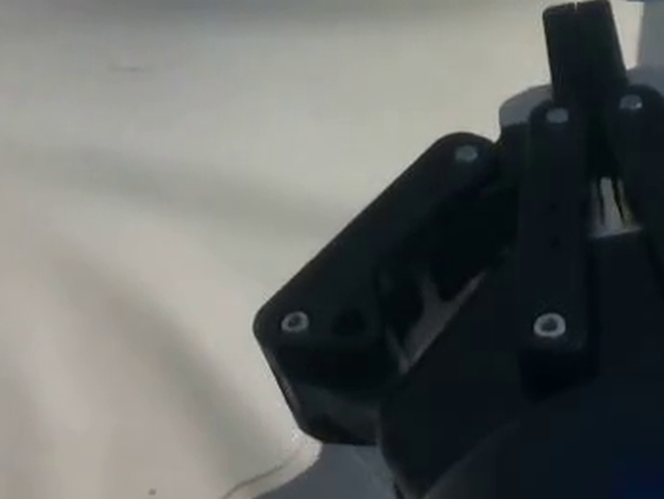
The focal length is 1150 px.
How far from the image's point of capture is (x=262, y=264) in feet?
1.903

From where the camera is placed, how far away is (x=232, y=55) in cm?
49.0

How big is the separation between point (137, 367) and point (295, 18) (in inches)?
7.53

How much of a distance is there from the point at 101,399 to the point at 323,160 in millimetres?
158

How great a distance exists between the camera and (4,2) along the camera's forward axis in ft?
1.382

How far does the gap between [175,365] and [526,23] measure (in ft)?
0.811

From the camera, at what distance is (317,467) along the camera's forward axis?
706 millimetres

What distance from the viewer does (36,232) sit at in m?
0.490

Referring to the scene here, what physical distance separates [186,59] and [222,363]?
7.39 inches

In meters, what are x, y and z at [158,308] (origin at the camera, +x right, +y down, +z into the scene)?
(-0.082, 0.028, 0.557)

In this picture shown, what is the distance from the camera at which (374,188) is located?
0.593 meters

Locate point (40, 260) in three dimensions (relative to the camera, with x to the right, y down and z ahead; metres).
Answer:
(-0.122, 0.005, 0.501)

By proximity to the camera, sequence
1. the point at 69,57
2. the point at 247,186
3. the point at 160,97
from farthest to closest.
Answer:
the point at 247,186 > the point at 160,97 > the point at 69,57

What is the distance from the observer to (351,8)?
0.510 metres

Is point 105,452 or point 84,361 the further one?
point 105,452

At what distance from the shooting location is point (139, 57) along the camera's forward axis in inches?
18.32

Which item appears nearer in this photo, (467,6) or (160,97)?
(160,97)

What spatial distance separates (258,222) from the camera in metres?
0.559

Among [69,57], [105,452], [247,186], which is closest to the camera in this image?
[69,57]

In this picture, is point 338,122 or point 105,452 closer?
point 338,122

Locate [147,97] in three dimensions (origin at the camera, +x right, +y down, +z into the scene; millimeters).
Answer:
(-75, -62, 479)

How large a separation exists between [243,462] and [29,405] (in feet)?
0.506

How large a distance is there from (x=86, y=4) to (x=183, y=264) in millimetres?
149
